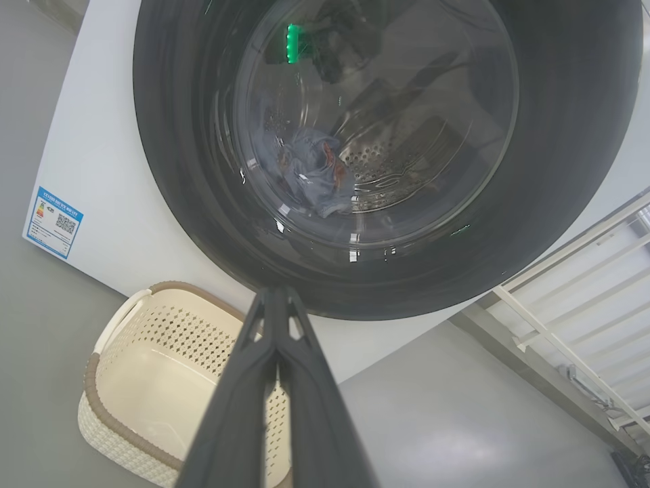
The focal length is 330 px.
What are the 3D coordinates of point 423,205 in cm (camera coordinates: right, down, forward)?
(12.8, -5.0, 44.8)

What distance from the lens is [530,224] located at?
0.394 meters

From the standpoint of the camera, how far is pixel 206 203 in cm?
39.6

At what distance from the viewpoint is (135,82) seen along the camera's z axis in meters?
0.328

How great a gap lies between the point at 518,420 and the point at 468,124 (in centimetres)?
150.9

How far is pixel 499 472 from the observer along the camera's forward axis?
3.471 ft

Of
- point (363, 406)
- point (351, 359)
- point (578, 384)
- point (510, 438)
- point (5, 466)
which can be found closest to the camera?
point (5, 466)

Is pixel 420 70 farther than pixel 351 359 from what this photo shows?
No

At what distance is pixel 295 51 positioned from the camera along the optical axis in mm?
363

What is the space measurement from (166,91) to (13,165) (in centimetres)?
47.8

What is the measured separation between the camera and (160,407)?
1.550 ft

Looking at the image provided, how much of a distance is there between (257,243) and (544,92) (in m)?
0.342

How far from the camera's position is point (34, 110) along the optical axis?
67.6 cm

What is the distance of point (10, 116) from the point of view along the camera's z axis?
24.26 inches

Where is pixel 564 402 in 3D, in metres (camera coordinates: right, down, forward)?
(1.268, 0.840, 1.796)

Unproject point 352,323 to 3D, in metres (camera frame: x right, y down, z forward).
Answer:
(0.045, 0.132, 0.543)

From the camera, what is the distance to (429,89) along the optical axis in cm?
37.1

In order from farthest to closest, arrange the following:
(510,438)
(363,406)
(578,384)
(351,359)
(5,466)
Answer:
(578,384)
(510,438)
(363,406)
(351,359)
(5,466)

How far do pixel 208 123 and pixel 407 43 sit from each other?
0.223m

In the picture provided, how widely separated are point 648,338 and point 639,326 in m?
0.093

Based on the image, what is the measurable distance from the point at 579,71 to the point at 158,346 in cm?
64.3

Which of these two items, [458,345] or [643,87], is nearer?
[643,87]

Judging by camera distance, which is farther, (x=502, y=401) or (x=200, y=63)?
(x=502, y=401)
